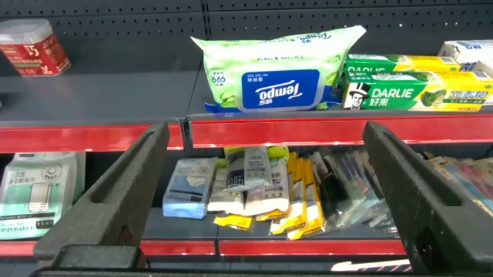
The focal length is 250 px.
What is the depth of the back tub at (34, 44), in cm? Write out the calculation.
Physical span: about 9.8 cm
Endpoints: (34, 19), (36, 75)
Span in pixels = sqrt((36 - 34)^2 + (75 - 19)^2) = 56 px
Distance = focal length * physical span / span in pixels = 250 * 9.8 / 56 = 43.8 cm
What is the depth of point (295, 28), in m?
0.57
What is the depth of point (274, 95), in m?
0.32
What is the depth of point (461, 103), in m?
0.35
